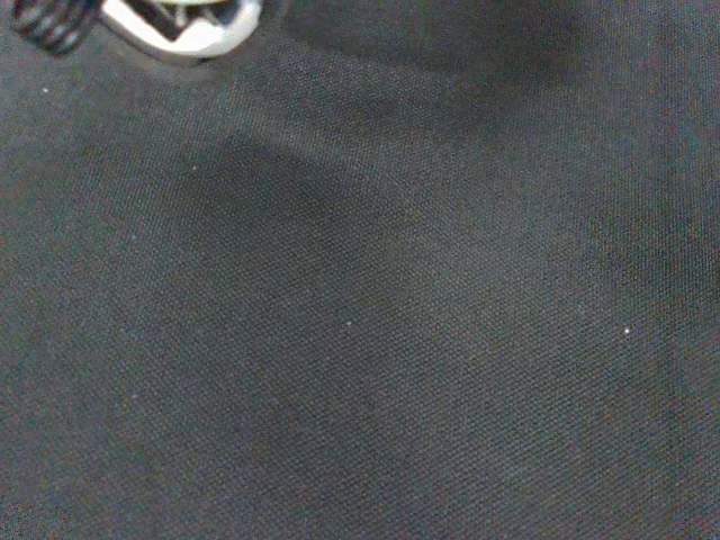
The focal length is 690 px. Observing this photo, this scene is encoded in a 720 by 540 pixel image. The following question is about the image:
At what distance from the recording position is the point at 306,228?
13.4cm

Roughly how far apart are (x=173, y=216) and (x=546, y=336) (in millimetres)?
74

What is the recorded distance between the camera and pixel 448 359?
0.126 m

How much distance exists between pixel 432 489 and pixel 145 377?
0.174ft

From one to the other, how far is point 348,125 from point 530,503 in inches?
3.19

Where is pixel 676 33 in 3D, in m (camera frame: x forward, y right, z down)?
(0.161, 0.073, -0.055)

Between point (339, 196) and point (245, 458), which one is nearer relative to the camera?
point (245, 458)

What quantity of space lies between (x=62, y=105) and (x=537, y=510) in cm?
11.8

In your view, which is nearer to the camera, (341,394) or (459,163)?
(341,394)

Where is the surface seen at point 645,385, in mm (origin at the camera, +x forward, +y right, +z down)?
(127, 52, 21)

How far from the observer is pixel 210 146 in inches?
5.45

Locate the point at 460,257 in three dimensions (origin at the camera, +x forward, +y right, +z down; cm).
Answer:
(13.4, 1.9, -0.3)

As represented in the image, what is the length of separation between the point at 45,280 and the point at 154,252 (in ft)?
0.064

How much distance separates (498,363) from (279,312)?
4.1 centimetres

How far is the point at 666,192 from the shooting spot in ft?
0.472

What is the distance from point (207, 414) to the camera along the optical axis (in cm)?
11.8

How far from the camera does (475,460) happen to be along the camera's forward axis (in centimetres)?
11.9

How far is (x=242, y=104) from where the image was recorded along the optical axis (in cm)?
14.3

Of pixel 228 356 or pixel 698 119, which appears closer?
pixel 228 356

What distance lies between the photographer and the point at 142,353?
121 mm

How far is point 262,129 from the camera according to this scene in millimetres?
141
